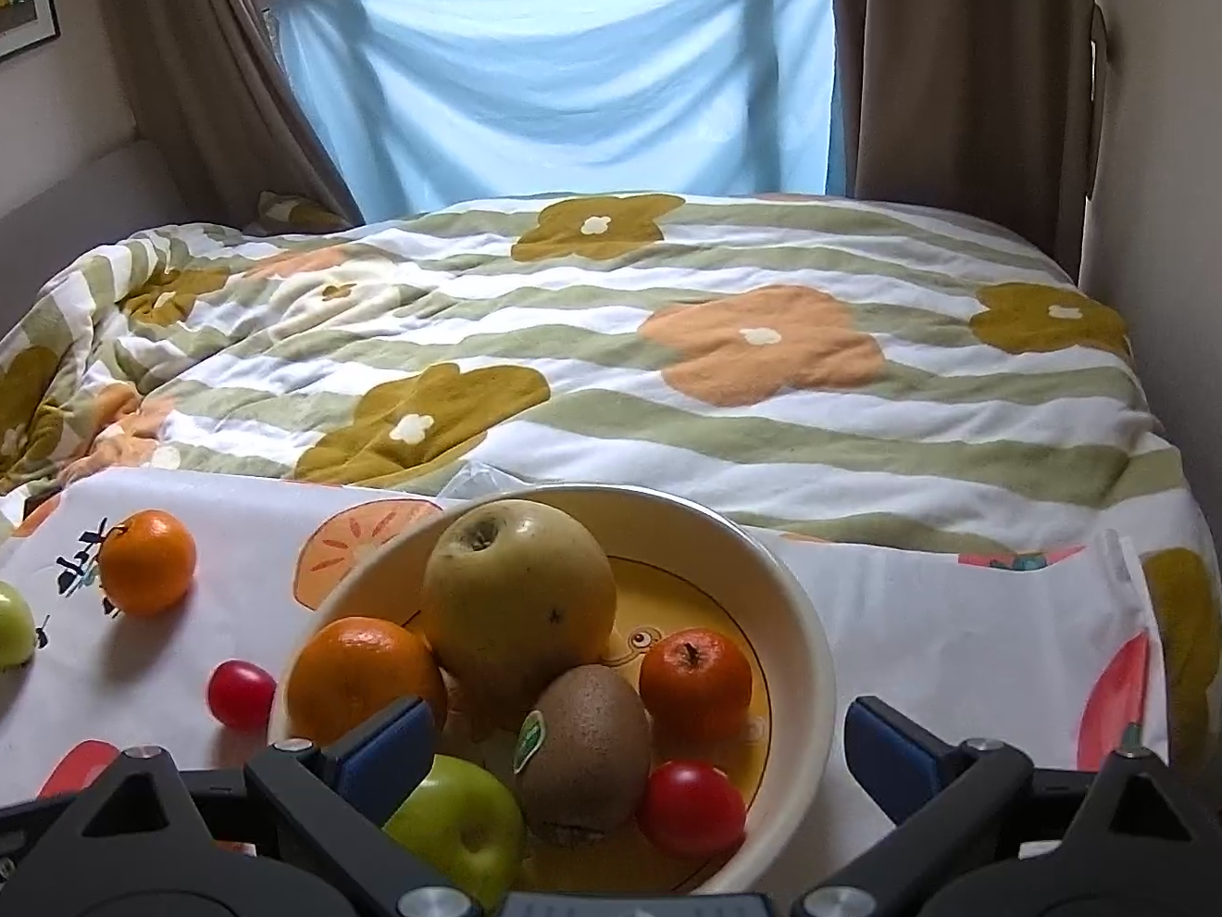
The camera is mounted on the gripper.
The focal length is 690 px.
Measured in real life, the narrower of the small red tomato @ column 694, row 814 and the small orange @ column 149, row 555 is the small red tomato.
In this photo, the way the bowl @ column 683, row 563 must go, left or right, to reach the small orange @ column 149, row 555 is left.
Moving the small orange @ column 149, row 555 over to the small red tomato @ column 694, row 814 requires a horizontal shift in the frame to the right.
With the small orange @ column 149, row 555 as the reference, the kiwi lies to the right in the picture.
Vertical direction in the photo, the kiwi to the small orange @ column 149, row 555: up.
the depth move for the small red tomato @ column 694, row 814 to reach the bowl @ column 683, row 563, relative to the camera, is farther
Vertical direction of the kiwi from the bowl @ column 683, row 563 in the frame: down
